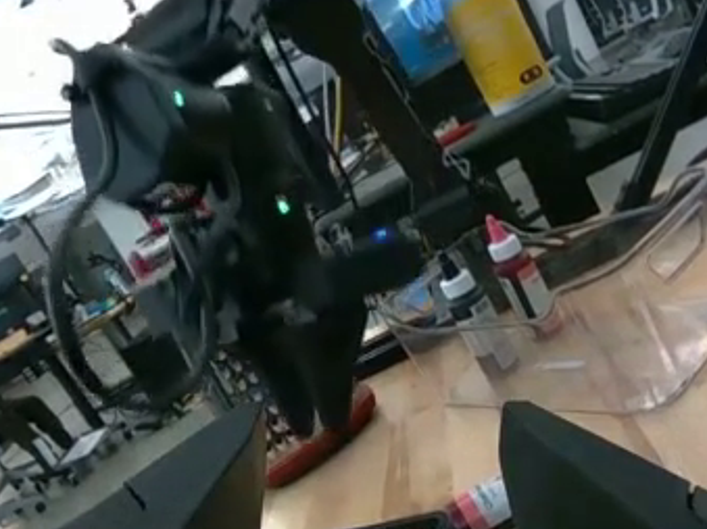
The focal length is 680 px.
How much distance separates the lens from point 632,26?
3833mm

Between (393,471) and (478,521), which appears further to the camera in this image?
(393,471)

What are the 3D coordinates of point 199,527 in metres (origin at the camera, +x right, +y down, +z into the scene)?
(-0.016, 0.027, 0.066)

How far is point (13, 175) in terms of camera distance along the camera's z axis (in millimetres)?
4695

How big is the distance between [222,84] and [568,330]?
263mm

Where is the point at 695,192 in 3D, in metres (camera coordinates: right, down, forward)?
(0.230, -0.048, 0.467)

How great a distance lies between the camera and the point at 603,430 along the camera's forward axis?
447 mm

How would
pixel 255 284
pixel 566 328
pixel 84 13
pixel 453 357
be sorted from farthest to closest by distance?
pixel 84 13 > pixel 453 357 > pixel 566 328 > pixel 255 284

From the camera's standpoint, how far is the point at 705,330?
1.570 ft

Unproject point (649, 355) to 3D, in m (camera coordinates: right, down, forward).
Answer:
(0.191, 0.059, 0.440)

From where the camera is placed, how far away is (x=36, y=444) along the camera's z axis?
12.290ft

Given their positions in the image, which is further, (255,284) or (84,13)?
(84,13)

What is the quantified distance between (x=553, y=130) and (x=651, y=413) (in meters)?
0.789

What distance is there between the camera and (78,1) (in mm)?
4507

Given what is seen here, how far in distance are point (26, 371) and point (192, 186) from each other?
4082 millimetres

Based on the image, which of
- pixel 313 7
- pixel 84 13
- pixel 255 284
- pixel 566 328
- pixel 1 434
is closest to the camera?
pixel 255 284

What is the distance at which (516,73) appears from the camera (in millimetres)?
1197

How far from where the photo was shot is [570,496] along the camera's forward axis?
0.082 m

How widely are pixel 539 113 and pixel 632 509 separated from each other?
1139mm

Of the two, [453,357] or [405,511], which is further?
[453,357]

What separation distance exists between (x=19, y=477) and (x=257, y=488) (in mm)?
4215

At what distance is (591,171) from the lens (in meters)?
1.152

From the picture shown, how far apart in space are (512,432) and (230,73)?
348 mm
